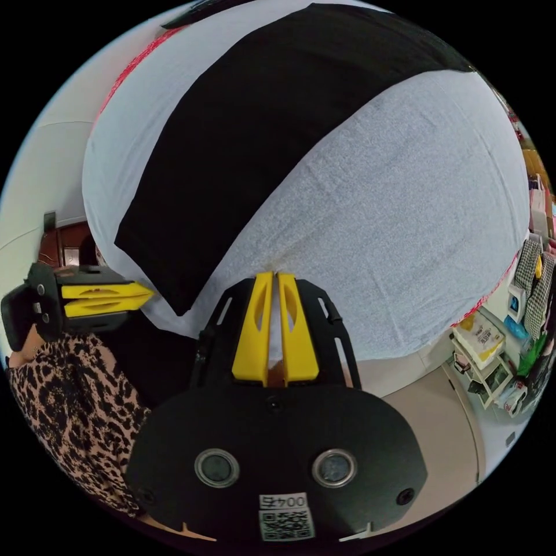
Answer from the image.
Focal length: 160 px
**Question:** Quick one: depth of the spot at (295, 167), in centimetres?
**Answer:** Approximately 16.1 cm.

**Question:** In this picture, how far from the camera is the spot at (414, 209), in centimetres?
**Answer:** Close to 14.8 cm.

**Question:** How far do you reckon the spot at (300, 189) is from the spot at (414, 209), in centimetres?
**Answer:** 15.0 cm or so.

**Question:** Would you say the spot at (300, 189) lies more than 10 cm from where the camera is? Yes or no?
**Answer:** Yes.

